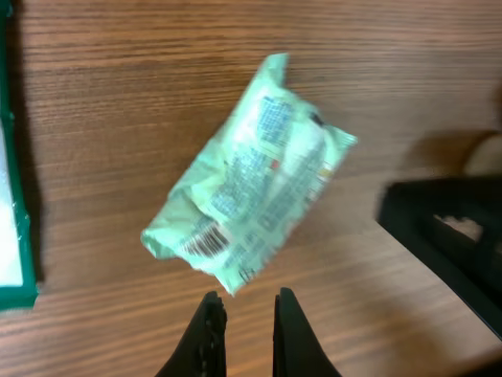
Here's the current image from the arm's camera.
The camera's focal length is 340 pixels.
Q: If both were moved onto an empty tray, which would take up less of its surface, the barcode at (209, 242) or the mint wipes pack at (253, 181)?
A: the barcode
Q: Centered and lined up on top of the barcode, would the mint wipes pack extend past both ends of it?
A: yes
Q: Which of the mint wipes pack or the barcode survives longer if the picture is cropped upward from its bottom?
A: the mint wipes pack
